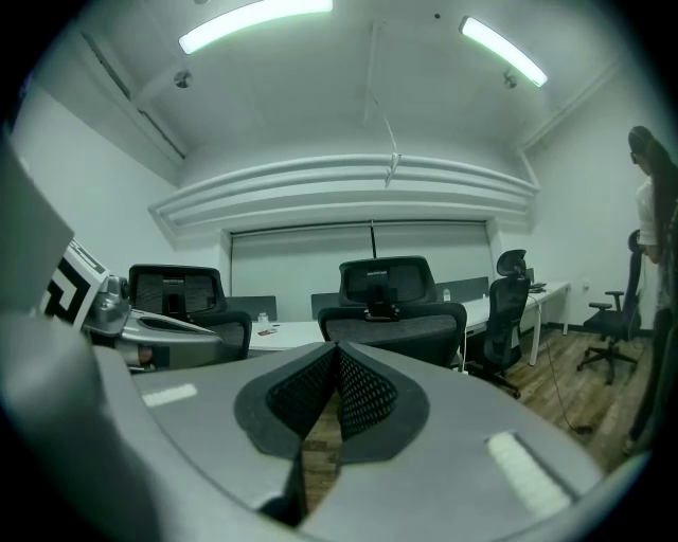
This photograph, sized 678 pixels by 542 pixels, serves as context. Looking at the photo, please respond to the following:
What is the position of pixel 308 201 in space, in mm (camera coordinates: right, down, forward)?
(-327, -709, 1614)

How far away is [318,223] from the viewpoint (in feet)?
5.968

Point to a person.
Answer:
(649,211)

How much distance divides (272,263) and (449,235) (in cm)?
218.6

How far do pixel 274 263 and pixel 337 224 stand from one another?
2.802 ft

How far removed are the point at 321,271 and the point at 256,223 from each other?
36.15 inches

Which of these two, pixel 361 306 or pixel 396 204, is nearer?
pixel 361 306

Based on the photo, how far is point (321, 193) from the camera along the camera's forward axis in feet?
4.970

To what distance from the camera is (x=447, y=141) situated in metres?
1.575

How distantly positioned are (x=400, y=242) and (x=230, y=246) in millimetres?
2090

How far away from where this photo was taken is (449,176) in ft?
4.158

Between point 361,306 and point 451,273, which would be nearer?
point 361,306

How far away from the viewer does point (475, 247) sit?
5.645 feet

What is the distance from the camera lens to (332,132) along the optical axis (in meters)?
1.574

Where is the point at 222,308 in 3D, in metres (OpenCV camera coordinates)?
(-0.398, 0.138, 0.468)

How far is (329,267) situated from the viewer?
177.3 centimetres

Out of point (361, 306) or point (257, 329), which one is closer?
point (361, 306)

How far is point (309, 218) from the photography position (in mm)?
1689
